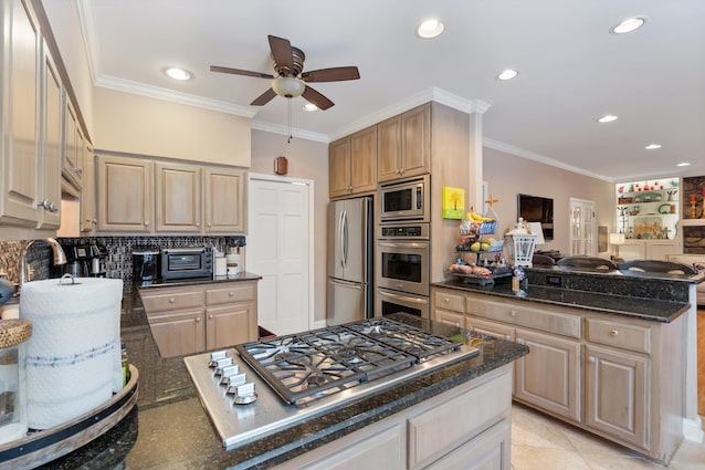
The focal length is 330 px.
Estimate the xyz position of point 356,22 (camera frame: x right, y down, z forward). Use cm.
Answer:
(2, -130, 205)

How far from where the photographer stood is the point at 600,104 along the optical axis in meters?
3.34

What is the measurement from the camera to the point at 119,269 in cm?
316

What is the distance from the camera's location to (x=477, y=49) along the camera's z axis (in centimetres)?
234

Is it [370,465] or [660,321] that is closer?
[370,465]

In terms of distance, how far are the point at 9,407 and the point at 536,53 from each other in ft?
10.2

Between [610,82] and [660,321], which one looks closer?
[660,321]

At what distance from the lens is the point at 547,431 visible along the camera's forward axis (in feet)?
7.57

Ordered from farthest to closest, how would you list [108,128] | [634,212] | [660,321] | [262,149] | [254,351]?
[634,212] > [262,149] > [108,128] > [660,321] > [254,351]

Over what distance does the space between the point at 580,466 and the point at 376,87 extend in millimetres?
3062

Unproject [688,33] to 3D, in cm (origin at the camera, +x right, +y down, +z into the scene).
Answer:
(217, -130, 215)

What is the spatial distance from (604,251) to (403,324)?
7.99 metres

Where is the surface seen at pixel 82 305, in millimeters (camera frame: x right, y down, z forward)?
(-551, 145, 680)

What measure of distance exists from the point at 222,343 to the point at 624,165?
7.48 meters

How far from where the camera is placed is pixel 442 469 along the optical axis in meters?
1.09

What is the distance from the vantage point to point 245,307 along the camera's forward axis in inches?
128

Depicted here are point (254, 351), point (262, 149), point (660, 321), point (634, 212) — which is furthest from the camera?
point (634, 212)

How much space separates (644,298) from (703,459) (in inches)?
38.2

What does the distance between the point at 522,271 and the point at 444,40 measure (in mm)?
1885

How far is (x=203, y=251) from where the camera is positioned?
10.8 feet

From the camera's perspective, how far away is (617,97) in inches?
125

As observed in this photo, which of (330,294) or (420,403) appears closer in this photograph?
(420,403)

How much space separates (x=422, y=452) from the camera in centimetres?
103
